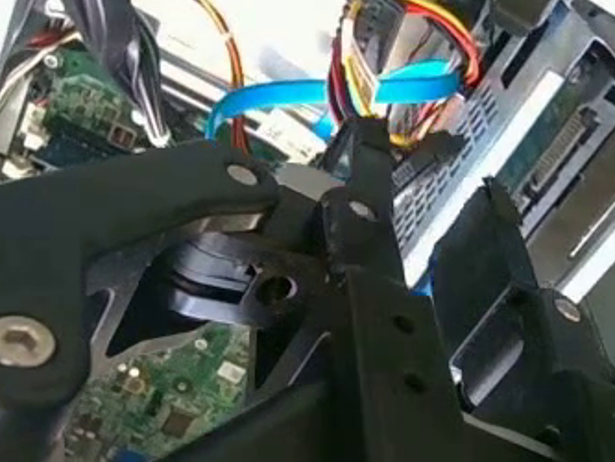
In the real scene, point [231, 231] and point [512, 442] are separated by 5 centimetres, point to point.
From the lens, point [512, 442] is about 9 centimetres away.
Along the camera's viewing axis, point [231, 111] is 21 centimetres out.
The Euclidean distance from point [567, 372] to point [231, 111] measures 14 centimetres.
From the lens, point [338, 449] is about 8 centimetres away.
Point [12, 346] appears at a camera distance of 7 centimetres.
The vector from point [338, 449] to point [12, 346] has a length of 3 centimetres.
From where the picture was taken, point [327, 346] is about 9 centimetres away.
